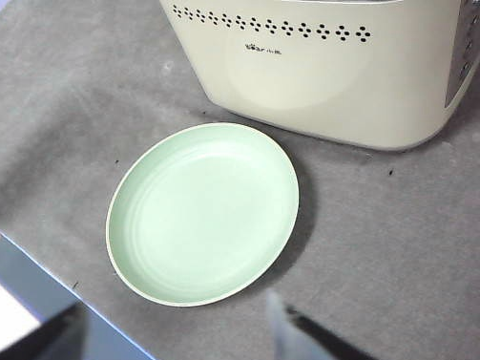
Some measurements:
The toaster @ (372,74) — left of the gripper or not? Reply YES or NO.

NO.

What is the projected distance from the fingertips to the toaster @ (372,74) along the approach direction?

20.8 centimeters.

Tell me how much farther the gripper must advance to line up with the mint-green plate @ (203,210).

29.7 centimeters.

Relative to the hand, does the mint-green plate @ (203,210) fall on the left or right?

Right.

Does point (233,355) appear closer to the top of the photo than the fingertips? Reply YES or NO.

NO.

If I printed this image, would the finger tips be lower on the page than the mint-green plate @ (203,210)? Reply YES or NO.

YES.

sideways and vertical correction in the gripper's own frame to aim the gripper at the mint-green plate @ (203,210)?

Right 2.3 centimeters; down 6.9 centimeters.

